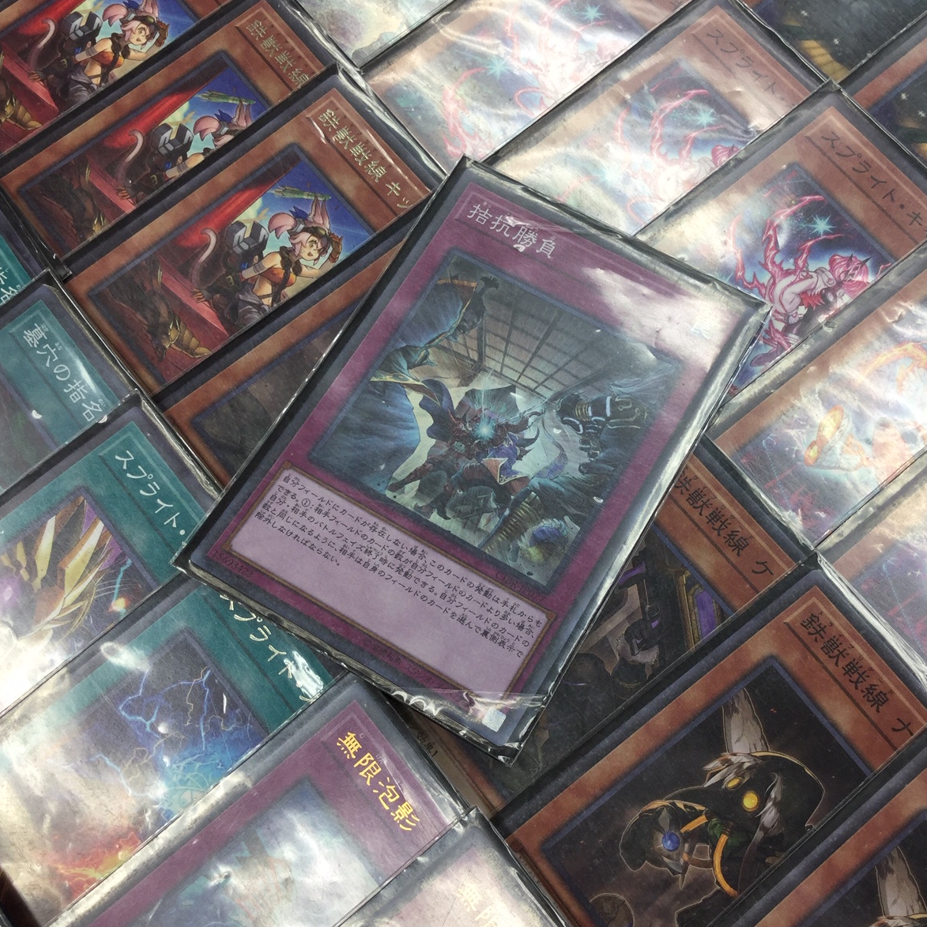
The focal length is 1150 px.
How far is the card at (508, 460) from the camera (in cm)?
19.3
